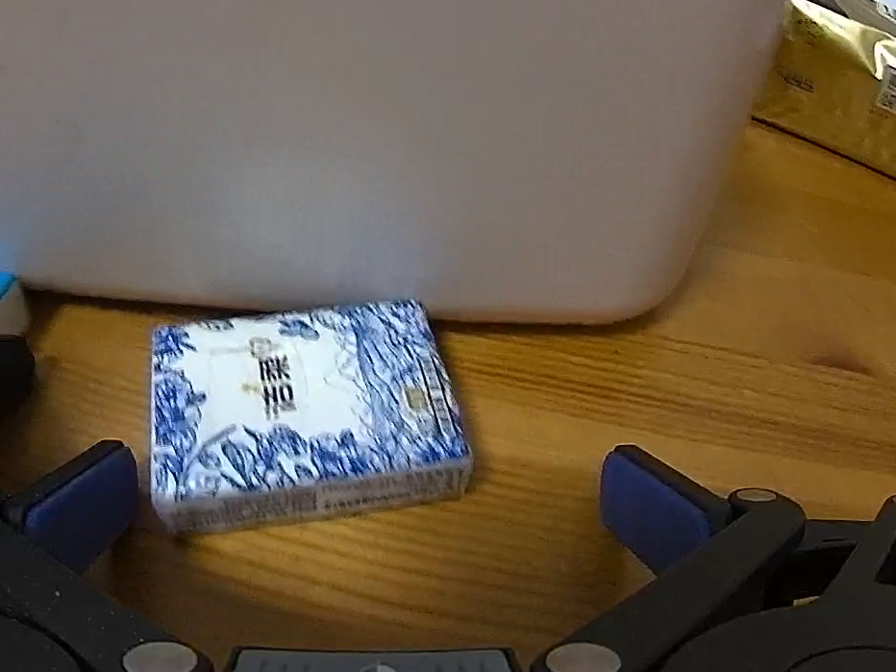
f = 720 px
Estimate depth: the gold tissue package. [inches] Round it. 9
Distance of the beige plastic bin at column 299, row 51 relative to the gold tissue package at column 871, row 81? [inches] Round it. 10
